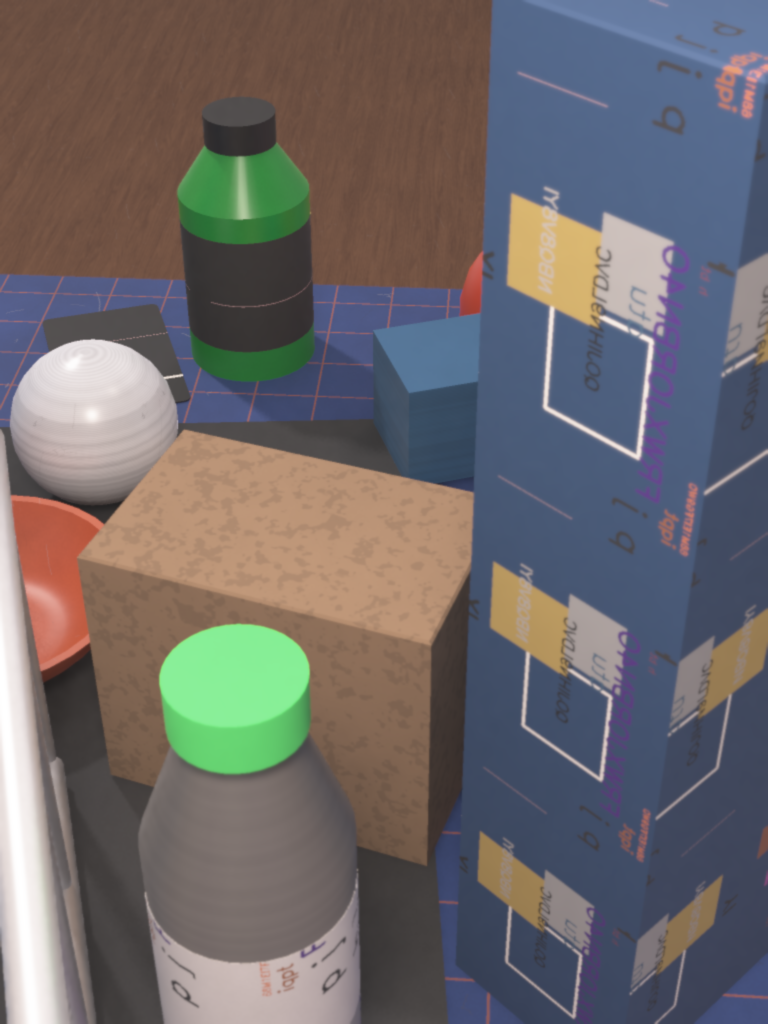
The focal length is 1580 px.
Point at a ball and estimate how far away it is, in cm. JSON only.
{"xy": [92, 421], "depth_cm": 57.6}
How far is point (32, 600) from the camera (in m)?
0.567
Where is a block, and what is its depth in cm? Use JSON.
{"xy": [428, 396], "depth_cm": 60.3}
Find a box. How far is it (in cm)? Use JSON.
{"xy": [312, 584], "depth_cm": 43.9}
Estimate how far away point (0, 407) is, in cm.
67.8
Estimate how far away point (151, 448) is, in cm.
59.0
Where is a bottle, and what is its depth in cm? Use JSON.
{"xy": [249, 843], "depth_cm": 32.4}
